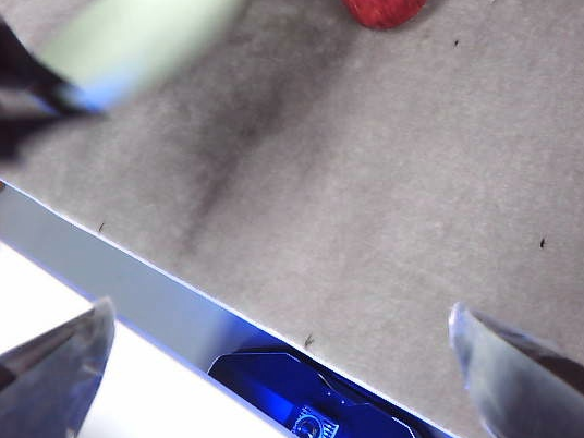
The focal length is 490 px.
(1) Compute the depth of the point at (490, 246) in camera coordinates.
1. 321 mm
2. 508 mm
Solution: 1
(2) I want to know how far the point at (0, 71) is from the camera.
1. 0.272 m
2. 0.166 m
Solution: 1
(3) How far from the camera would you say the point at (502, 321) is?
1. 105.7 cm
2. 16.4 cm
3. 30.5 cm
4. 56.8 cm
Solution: 3
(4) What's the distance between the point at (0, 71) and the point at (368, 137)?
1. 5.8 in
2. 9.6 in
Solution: 2
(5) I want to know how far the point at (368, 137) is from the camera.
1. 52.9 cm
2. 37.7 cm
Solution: 2
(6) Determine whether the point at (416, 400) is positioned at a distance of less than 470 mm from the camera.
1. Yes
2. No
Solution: 1
